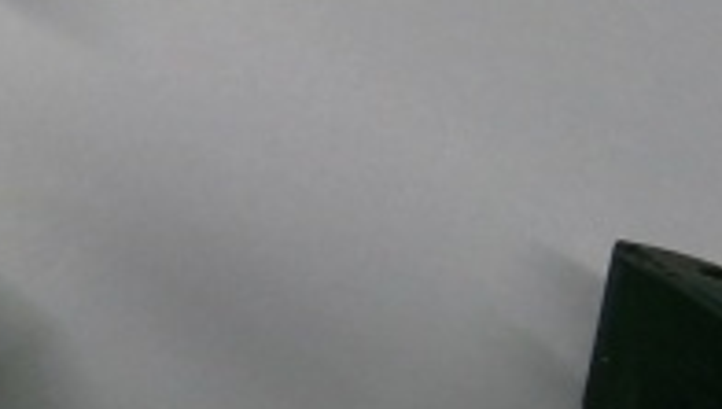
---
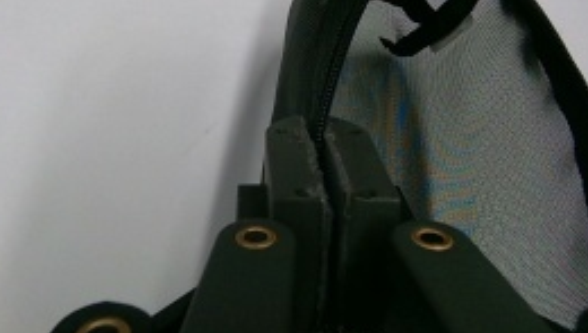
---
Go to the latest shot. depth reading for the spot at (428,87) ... 23.1 centimetres
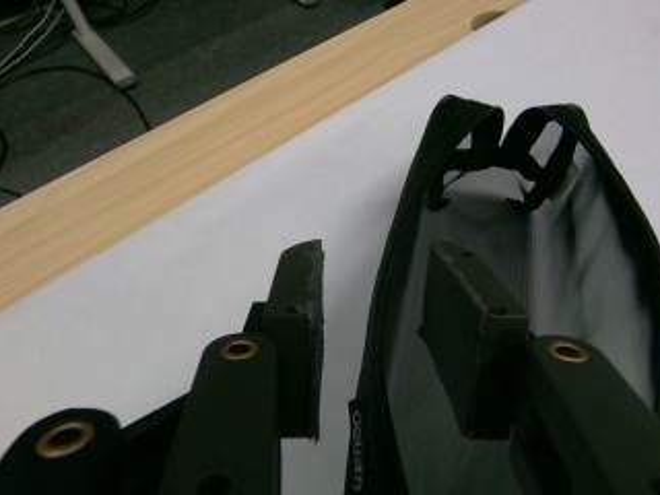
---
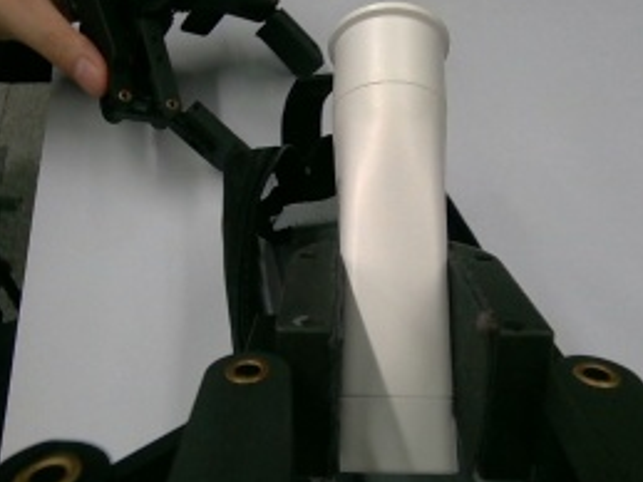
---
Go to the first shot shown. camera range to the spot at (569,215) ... 12.2 centimetres
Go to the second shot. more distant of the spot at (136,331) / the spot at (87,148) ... the spot at (87,148)
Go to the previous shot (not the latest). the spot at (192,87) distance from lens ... 156.2 centimetres
